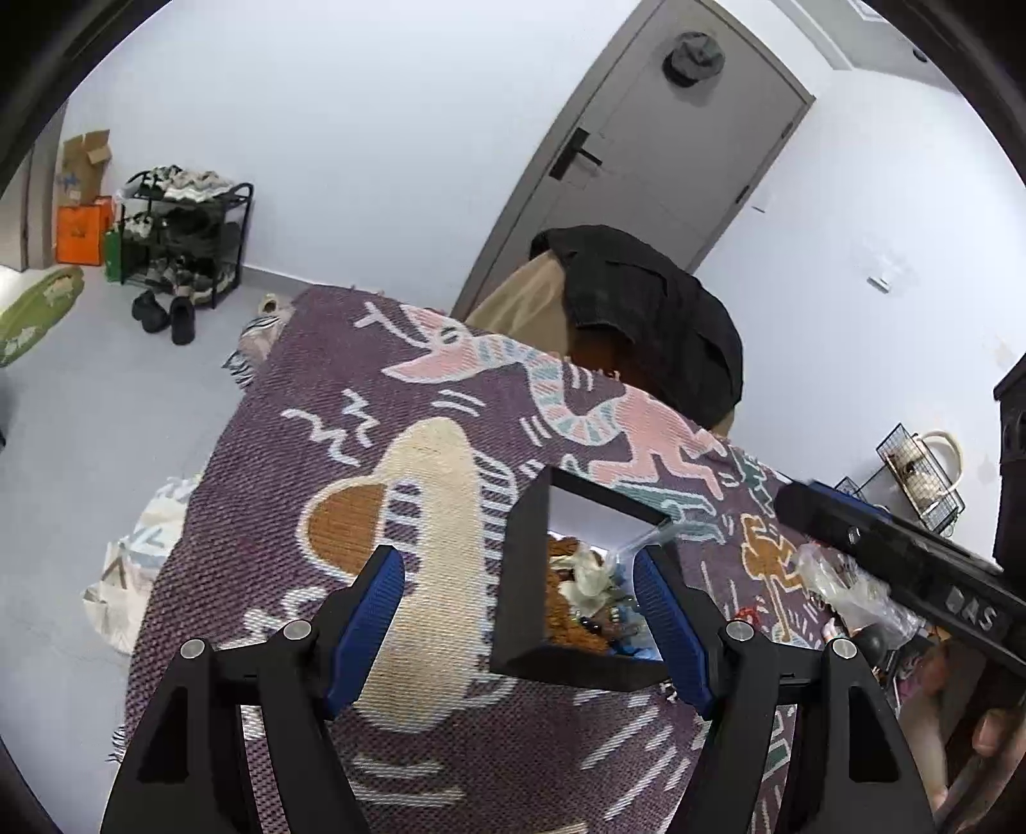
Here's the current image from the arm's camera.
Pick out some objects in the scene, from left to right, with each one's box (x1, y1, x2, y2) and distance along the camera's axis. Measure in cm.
black box: [490, 467, 669, 692]; 25.9 cm
black jacket: [530, 226, 743, 428]; 65.6 cm

